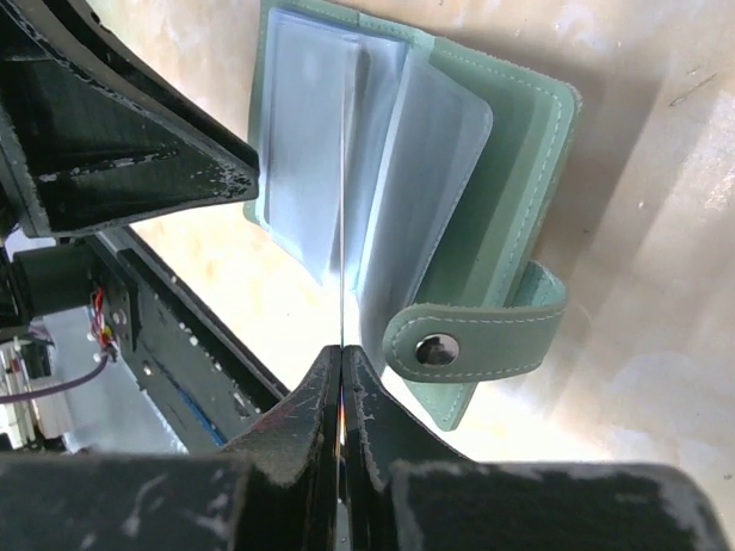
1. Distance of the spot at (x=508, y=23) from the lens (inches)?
Estimated at 5.7 inches.
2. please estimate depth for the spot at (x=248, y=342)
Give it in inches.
Depth: 12.0 inches.
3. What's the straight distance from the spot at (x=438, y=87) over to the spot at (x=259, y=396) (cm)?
About 23.1 centimeters.
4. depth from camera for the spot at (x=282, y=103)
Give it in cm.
Approximately 20.7 centimeters.
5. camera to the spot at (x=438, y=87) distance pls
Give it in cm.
I'd estimate 14.2 centimeters.
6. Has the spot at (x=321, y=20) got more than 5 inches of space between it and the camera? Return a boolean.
True
